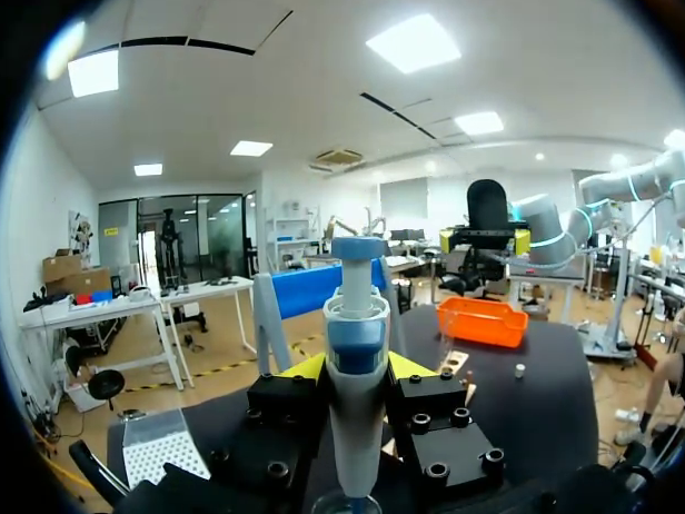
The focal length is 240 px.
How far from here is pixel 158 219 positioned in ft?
13.820

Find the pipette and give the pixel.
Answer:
(355, 366)

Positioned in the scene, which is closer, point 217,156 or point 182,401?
point 182,401

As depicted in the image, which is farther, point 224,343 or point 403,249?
point 403,249

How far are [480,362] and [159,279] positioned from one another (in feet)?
10.830

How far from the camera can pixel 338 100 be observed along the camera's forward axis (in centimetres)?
229.6

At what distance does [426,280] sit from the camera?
15.107 ft

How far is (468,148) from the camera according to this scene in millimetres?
3309

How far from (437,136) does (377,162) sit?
5.327 ft

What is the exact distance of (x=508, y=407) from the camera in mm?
297

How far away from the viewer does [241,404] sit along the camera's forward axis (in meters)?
0.385

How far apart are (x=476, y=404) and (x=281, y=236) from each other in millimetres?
5007

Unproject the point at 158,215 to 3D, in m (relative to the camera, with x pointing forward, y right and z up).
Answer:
(4.214, -4.301, 1.009)

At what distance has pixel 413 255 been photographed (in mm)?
5596

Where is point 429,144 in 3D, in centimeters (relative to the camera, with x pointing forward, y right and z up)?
(362.1, 150.6, 200.6)

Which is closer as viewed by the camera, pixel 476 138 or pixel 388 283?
pixel 388 283

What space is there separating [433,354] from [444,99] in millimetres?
2749

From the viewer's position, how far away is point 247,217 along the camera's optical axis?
583.5 cm
